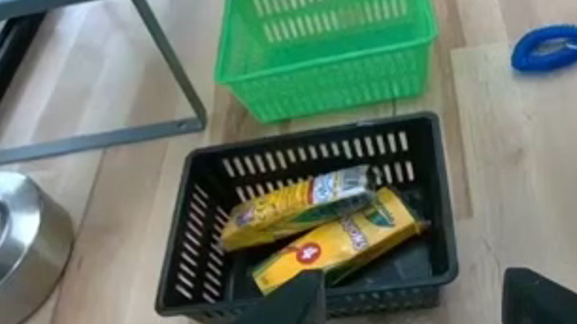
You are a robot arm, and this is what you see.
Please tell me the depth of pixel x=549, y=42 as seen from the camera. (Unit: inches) Roughly 16.8 in
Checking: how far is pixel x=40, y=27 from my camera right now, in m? Roughly 0.652 m
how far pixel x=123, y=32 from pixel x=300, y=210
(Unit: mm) Roughly 324 mm
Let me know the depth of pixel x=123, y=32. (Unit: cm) Roughly 60.1 cm
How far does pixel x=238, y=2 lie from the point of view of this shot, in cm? Roughly 48.7 cm
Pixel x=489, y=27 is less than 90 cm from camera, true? Yes
